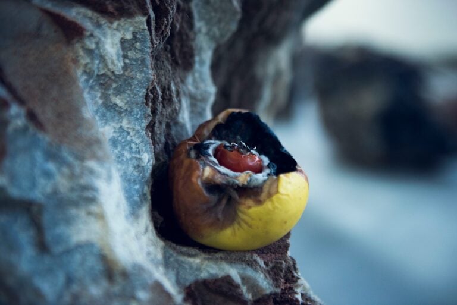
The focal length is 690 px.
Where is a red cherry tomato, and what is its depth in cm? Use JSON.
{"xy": [238, 160], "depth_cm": 35.2}
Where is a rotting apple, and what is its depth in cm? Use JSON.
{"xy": [236, 184], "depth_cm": 33.6}
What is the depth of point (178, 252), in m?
0.348
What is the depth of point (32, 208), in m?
0.286
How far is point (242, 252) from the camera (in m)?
0.361
